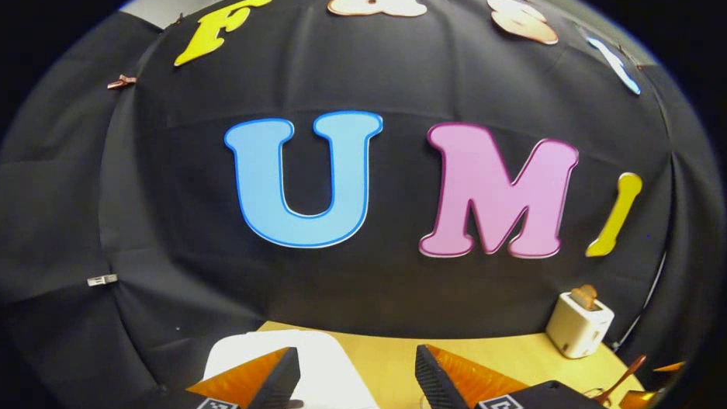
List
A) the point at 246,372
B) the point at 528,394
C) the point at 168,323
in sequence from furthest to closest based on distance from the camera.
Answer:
the point at 168,323
the point at 246,372
the point at 528,394

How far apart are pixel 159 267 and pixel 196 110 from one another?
0.523 meters

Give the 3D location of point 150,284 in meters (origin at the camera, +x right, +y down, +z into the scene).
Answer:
(-0.647, 0.242, 0.508)

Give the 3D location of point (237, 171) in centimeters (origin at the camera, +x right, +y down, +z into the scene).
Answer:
(-27.9, -9.4, 50.6)

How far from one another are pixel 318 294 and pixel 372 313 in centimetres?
15.2

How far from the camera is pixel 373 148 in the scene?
0.472 metres

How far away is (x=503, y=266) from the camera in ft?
1.652

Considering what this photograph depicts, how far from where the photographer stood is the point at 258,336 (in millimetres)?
383

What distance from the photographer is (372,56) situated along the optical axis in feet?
1.410

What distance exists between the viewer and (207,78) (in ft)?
1.519

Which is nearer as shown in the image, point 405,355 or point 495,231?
point 495,231

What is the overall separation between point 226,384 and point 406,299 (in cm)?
54.5

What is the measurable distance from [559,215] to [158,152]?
1.033 meters

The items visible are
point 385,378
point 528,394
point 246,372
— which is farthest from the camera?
point 385,378

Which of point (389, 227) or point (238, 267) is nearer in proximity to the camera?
point (389, 227)

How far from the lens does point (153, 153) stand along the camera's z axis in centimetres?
50.9

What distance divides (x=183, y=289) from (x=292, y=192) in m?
0.512

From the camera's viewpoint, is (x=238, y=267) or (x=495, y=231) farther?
(x=238, y=267)

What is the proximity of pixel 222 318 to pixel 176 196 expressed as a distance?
45.5cm

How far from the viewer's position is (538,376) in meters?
0.369

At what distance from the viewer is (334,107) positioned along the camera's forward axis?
0.461m

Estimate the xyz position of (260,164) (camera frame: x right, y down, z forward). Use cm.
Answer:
(-21.9, -10.3, 49.9)

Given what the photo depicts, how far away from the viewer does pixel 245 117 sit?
1.577ft
